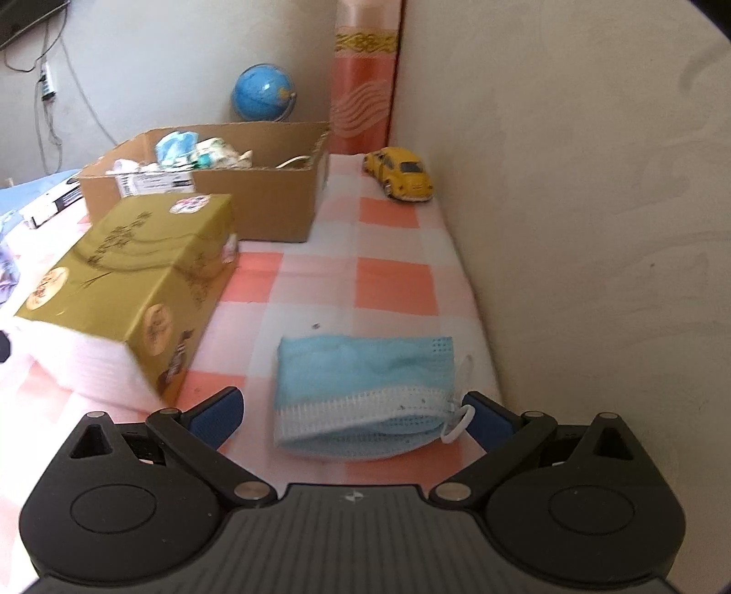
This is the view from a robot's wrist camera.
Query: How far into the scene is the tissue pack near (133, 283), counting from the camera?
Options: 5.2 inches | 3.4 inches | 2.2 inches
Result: 5.2 inches
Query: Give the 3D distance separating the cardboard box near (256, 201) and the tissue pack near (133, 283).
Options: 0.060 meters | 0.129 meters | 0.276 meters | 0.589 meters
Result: 0.129 meters
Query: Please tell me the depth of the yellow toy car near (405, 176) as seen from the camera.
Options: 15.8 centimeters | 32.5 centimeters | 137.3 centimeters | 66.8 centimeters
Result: 32.5 centimeters
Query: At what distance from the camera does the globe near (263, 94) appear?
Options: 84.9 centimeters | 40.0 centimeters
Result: 84.9 centimeters
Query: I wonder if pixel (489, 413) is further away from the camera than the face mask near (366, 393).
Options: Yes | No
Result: No
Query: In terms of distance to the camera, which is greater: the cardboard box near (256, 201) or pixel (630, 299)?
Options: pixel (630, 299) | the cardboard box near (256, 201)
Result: the cardboard box near (256, 201)
